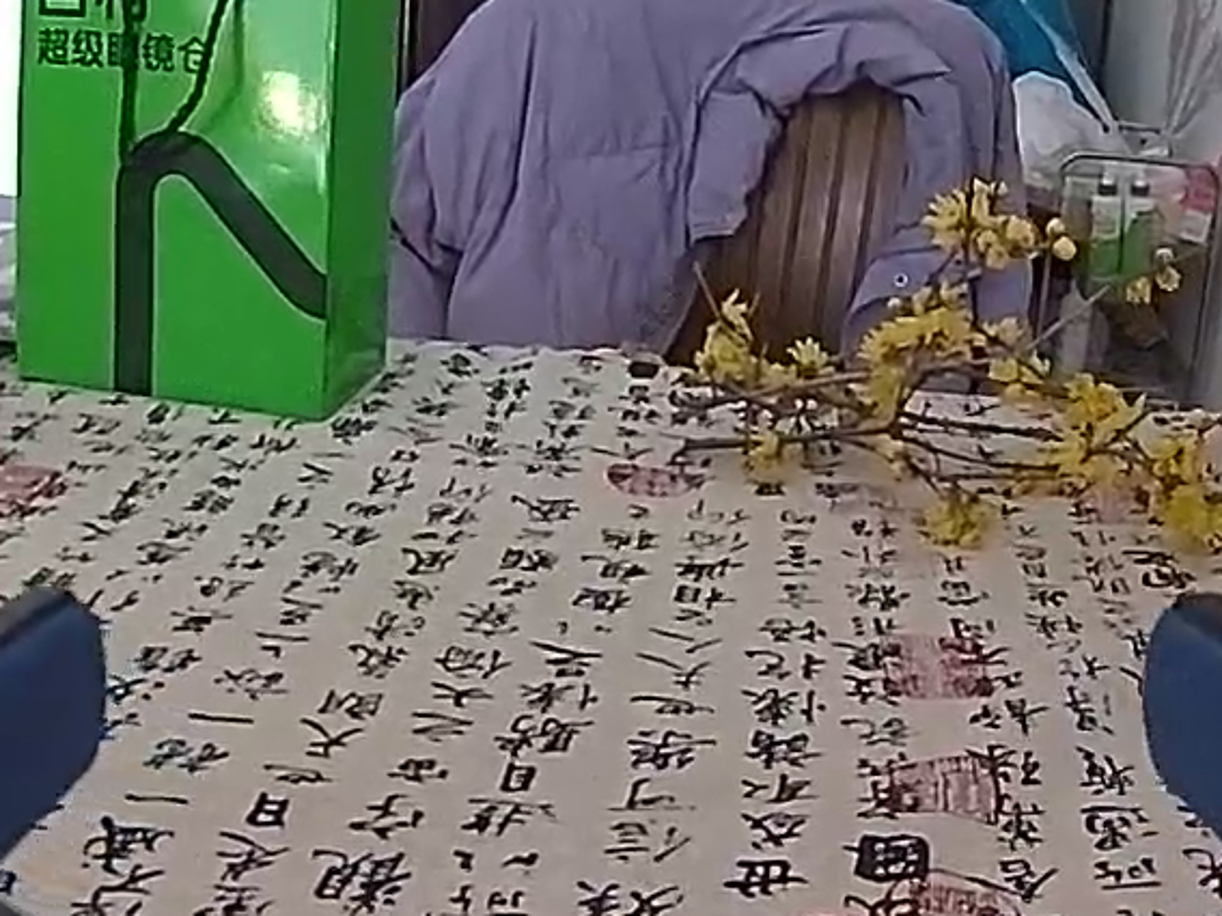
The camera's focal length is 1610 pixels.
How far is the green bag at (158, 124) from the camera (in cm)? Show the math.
True span: about 18.4 cm
Opposite edges: (21, 118), (391, 135)
Span in the image = sqrt((391 - 21)^2 + (135 - 118)^2) = 370 px
Distance = focal length * true span / span in the image = 1610 * 18.4 / 370 = 80.1 cm
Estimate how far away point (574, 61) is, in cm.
139.3
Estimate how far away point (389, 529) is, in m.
0.634
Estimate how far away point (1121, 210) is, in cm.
206.5
